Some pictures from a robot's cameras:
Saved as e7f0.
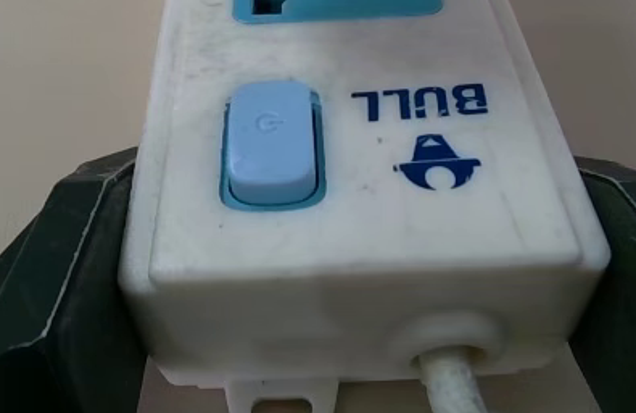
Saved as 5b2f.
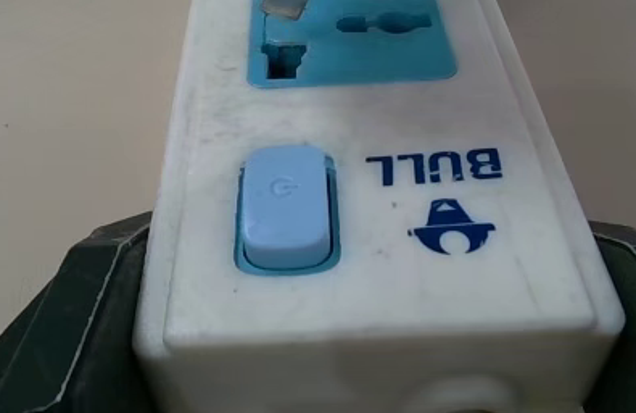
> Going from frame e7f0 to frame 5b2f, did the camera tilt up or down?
up
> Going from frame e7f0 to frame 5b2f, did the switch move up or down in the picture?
down
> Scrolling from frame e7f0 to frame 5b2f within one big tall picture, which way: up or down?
up
